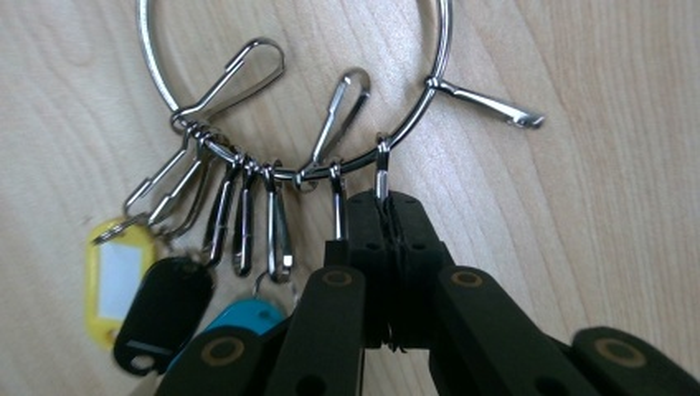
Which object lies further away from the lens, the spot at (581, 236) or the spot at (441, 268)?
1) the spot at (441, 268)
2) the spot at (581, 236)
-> 2)
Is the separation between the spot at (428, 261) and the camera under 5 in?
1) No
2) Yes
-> 2)
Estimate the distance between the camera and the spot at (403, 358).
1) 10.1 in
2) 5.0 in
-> 2)
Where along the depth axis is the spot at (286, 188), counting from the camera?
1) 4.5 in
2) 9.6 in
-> 1)
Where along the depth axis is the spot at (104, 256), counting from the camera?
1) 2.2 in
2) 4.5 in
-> 2)
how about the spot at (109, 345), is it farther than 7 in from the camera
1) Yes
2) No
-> 2)
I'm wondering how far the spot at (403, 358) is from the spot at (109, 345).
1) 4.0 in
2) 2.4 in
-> 1)
